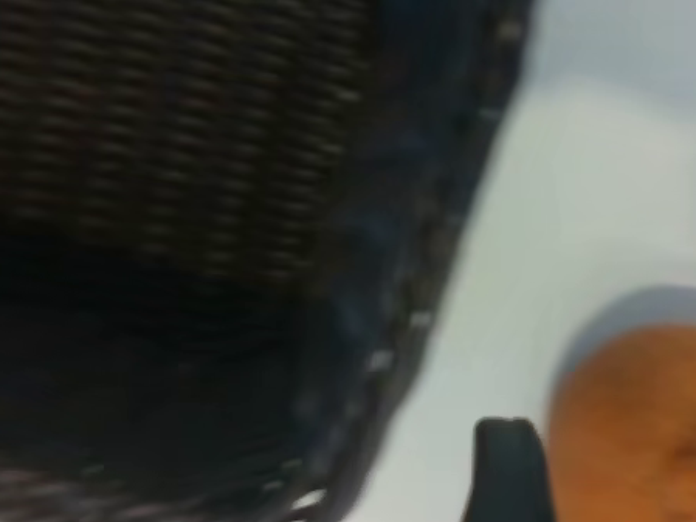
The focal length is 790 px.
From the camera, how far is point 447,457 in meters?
0.246

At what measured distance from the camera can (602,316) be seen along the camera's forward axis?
24.4 centimetres

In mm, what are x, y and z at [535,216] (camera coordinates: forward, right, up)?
(247, 59, 14)

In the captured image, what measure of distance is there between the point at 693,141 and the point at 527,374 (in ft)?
0.289

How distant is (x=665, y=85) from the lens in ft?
0.791

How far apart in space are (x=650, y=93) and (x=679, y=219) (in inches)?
1.57

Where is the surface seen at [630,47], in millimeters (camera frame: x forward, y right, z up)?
(242, 87, 66)

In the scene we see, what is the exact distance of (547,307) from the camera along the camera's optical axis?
0.246m

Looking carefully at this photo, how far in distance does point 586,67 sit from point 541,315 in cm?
7.9

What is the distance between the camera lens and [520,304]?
0.246m

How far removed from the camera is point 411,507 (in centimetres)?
24.4

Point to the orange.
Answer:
(695, 471)

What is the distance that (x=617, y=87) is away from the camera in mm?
244

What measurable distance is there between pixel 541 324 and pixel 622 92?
77 millimetres

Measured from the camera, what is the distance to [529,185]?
247 millimetres
